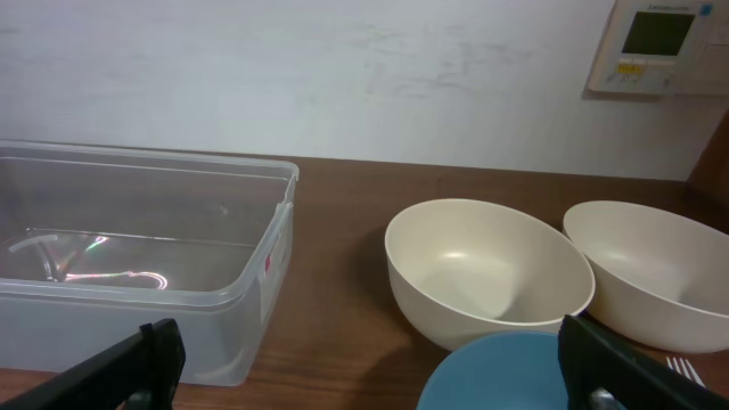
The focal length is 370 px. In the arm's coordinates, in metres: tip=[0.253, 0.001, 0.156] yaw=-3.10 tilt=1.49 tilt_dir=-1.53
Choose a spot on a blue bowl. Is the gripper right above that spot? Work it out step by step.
Blue bowl: pixel (499, 374)
Spot straight below the gripper: below the image
Gap right in the image ≈ 0.097 m
Gap up in the image ≈ 0.089 m
Image right, in the arm's axes = (cos(yaw), sin(yaw)) = (cos(-3.10), sin(-3.10)) = (-0.999, -0.042)
Image up, in the arm's axes = (-sin(yaw), cos(yaw)) = (0.042, -0.999)
Move = gap right * image right + gap up * image up = 0.097 * (-0.999, -0.042) + 0.089 * (0.042, -0.999) = (-0.093, -0.093) m
Target = tip + move = (0.253, 0.001) + (-0.093, -0.093) = (0.160, -0.092) m
Length of the move = sqrt((-0.093)^2 + (-0.093)^2) = 0.132 m
Lined up (within 0.02 m)? 0.132 >= 0.02, so no
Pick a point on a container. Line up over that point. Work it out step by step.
Container: pixel (145, 232)
Spot straight below the gripper: below the image
Gap right in the image ≈ -0.227 m
Gap up in the image ≈ 0.264 m
Image right, in the arm's axes = (cos(yaw), sin(yaw)) = (cos(-3.10), sin(-3.10)) = (-0.999, -0.042)
Image up, in the arm's axes = (-sin(yaw), cos(yaw)) = (0.042, -0.999)
Move = gap right * image right + gap up * image up = -0.227 * (-0.999, -0.042) + 0.264 * (0.042, -0.999) = (0.238, -0.254) m
Target = tip + move = (0.253, 0.001) + (0.238, -0.254) = (0.491, -0.253) m
Length of the move = sqrt(0.238^2 + (-0.254)^2) = 0.348 m
Lined up before moving (within 0.02 m)? 0.348 >= 0.02, so no
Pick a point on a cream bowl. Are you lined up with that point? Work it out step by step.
Cream bowl: pixel (656, 254)
Spot straight below the gripper: below the image
Gap right in the image ≈ 0.328 m
Gap up in the image ≈ 0.257 m
Image right, in the arm's axes = (cos(yaw), sin(yaw)) = (cos(-3.10), sin(-3.10)) = (-0.999, -0.042)
Image up, in the arm's axes = (-sin(yaw), cos(yaw)) = (0.042, -0.999)
Move = gap right * image right + gap up * image up = 0.328 * (-0.999, -0.042) + 0.257 * (0.042, -0.999) = (-0.317, -0.271) m
Target = tip + move = (0.253, 0.001) + (-0.317, -0.271) = (-0.064, -0.270) m
Length of the move = sqrt((-0.317)^2 + (-0.271)^2) = 0.417 m
Lined up (within 0.02 m)? 0.417 >= 0.02, so no
